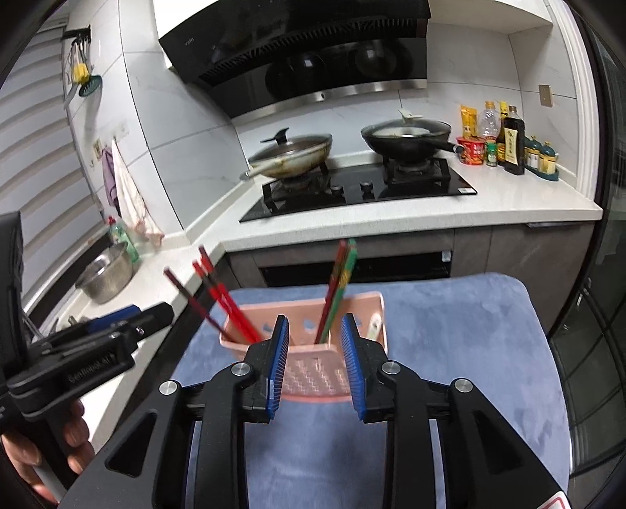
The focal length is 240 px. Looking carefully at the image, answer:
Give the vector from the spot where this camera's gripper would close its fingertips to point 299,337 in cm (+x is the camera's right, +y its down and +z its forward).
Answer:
(-2.2, 6.3, 18.4)

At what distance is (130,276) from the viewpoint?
26.31 inches

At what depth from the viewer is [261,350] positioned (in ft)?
0.308

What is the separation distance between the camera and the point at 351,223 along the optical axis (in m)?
0.593

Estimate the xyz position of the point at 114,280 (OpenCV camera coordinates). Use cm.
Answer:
(-65.7, 5.7, 59.5)

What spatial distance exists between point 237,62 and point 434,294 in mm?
967

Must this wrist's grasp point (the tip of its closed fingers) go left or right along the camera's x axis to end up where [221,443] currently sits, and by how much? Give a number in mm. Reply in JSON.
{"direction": "left", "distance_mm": 26}

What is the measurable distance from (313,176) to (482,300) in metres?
0.715

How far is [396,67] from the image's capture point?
2.173 feet

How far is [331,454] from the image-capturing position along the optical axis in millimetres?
240

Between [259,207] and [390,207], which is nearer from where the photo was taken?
[390,207]

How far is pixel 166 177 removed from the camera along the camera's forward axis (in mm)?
639

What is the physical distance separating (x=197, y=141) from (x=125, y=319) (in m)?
0.895

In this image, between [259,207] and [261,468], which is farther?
[259,207]

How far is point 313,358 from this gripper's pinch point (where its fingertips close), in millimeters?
123

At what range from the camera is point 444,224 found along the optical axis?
0.538 m

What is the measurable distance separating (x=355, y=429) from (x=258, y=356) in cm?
26.2

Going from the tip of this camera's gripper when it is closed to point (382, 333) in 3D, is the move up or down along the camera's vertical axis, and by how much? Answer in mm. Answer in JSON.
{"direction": "down", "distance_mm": 45}

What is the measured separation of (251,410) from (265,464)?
291mm

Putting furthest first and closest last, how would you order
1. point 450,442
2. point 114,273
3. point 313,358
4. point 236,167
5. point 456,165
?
1. point 236,167
2. point 456,165
3. point 114,273
4. point 313,358
5. point 450,442

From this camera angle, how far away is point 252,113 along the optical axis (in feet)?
3.007

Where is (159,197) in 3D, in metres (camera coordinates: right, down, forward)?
(-0.511, -0.215, 0.659)

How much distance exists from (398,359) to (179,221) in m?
0.743

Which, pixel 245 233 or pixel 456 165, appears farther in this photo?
pixel 456 165

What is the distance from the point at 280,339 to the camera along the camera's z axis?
0.101 metres

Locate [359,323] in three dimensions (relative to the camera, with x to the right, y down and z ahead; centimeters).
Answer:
(5.4, 7.2, 28.4)

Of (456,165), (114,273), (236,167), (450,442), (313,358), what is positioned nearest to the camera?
(450,442)
